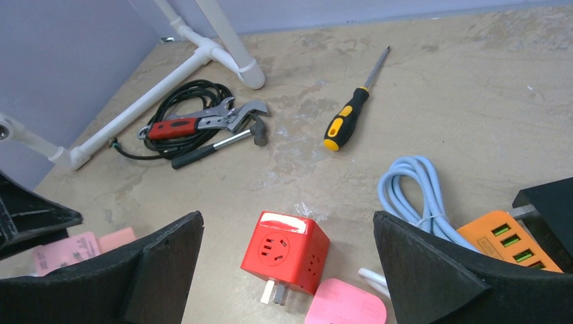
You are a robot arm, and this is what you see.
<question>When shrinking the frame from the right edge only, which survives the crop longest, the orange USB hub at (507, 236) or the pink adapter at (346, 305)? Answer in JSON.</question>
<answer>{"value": "the pink adapter"}</answer>
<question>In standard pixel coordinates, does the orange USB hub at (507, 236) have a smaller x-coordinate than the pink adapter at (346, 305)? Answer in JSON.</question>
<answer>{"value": "no"}</answer>
